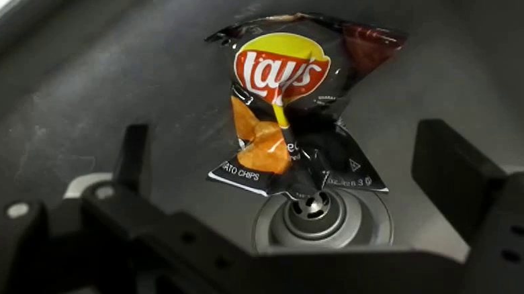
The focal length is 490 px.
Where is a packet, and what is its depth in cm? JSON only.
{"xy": [303, 54], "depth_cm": 29.1}
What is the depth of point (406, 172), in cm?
38.7
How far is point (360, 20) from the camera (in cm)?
34.9
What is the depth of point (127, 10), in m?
0.349
